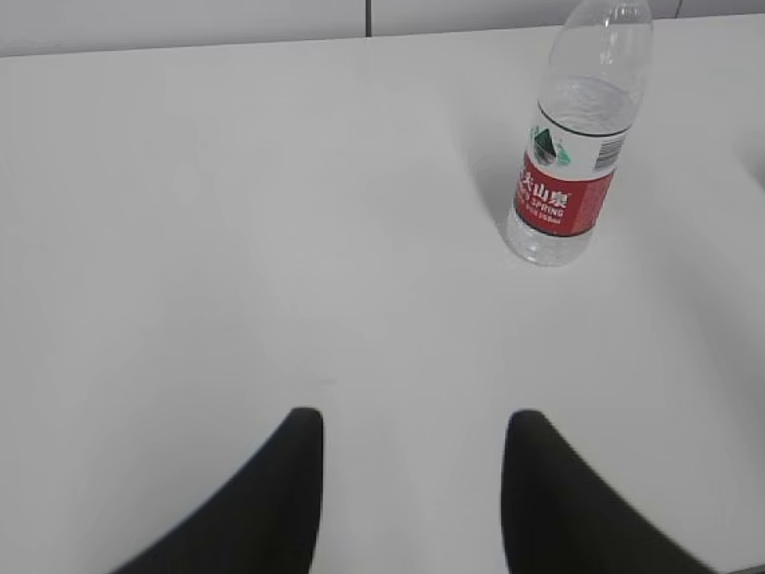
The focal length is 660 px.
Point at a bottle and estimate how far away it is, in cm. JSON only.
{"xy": [578, 128], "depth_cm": 39.4}
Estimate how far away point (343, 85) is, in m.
0.644
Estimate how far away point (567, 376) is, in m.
0.421
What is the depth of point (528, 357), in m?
0.429
